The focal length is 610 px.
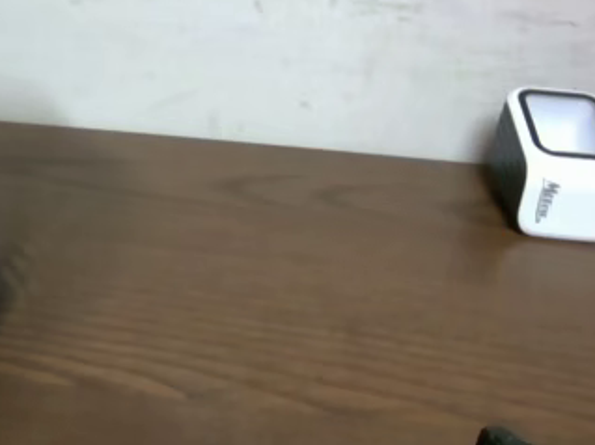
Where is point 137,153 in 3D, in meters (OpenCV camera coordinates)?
(-0.152, -0.065, 0.559)

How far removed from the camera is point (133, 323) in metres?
0.359

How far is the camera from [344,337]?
1.236 ft

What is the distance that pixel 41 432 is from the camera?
11.04 inches

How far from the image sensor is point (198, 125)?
60.3cm

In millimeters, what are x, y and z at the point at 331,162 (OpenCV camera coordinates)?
(29, -57, 593)

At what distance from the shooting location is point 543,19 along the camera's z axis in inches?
22.47

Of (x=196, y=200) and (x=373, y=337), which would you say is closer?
(x=373, y=337)

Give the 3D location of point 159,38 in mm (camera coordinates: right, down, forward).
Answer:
(-130, -173, 560)

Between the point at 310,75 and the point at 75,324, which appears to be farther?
the point at 310,75

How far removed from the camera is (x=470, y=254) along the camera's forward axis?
18.98 inches

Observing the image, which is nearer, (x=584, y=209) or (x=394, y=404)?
(x=394, y=404)

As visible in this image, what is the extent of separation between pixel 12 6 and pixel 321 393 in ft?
1.495

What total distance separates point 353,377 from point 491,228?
228 millimetres

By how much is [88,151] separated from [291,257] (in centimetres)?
23.8

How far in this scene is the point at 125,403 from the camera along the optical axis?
30.5 cm

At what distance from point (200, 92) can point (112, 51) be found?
0.092m

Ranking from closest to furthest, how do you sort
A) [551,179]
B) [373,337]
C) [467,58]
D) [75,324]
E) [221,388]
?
[221,388], [75,324], [373,337], [551,179], [467,58]

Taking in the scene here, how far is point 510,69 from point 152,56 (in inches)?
13.04

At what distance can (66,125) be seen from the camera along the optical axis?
23.46 inches

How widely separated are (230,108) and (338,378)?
33.3cm

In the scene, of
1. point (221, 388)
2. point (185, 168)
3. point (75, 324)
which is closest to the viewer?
point (221, 388)

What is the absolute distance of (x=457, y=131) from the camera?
618 millimetres
